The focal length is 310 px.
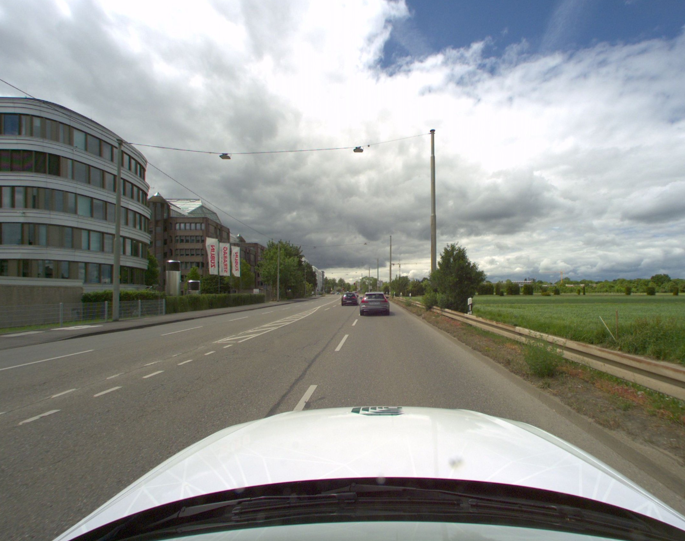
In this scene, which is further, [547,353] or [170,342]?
[170,342]

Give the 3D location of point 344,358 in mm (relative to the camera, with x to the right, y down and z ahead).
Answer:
(74, 2000, 7039)

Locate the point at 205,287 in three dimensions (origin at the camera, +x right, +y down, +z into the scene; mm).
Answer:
(-27871, 3736, 67711)

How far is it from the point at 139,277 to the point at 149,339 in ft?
126

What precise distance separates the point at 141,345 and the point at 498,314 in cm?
2355

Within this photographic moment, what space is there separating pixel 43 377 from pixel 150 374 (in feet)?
6.96

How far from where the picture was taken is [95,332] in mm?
13918

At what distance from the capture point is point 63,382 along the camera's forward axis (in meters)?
6.00

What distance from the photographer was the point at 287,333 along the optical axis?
38.4 ft

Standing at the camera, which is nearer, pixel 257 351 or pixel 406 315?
pixel 257 351

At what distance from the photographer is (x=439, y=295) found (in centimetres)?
1426

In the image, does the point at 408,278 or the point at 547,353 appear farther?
the point at 408,278

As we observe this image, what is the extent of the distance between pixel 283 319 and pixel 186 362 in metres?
10.8

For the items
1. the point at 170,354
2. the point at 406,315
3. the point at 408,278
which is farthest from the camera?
the point at 408,278

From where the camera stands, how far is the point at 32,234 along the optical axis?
110ft

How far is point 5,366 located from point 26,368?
95cm

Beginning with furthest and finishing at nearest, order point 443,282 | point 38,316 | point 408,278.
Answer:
point 408,278 > point 38,316 > point 443,282

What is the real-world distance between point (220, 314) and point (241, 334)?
565 inches

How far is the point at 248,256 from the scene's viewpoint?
272 ft

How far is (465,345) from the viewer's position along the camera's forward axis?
24.7 feet

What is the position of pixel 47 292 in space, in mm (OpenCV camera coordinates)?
(-18161, 1412, 21291)

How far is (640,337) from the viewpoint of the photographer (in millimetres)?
10362

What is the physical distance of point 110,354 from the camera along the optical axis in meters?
8.95
